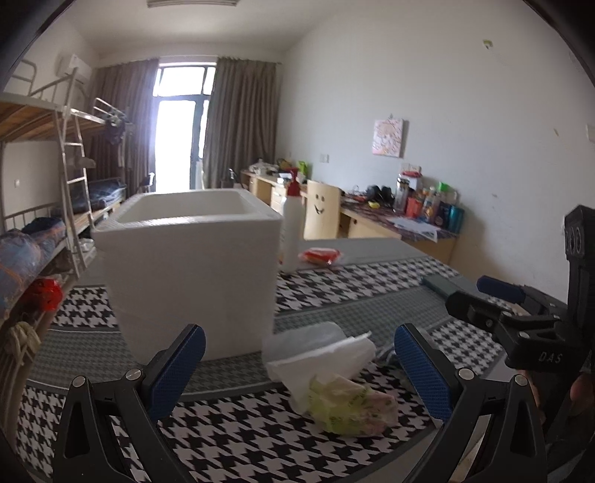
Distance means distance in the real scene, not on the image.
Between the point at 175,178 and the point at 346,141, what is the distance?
9.244ft

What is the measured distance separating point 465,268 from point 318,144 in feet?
6.60

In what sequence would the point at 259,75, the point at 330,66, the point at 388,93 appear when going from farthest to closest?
the point at 259,75 > the point at 330,66 > the point at 388,93

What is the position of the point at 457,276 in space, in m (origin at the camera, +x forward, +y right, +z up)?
(0.524, 0.440, -0.050)

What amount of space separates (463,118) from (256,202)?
55.83 inches

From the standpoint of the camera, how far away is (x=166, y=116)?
270.1 cm

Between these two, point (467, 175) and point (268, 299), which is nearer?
point (268, 299)

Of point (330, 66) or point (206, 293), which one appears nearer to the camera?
point (206, 293)

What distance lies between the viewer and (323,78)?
2.06 meters

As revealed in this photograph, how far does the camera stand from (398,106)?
4.294 feet

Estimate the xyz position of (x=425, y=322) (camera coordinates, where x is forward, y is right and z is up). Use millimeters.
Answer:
(335, 214, -107)

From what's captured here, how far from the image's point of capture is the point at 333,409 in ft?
0.55

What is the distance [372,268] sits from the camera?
510mm

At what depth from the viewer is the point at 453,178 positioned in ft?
3.51

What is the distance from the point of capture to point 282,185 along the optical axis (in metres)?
1.91

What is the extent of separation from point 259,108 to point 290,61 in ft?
3.31

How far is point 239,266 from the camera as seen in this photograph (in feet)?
0.64

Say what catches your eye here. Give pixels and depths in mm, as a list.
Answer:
- green floral tissue pack [350, 405]: 169 mm
- white foam box [190, 268]: 176 mm
- houndstooth tablecloth [238, 442]: 147 mm
- red packet [322, 256]: 489 mm
- white pump bottle [293, 230]: 416 mm
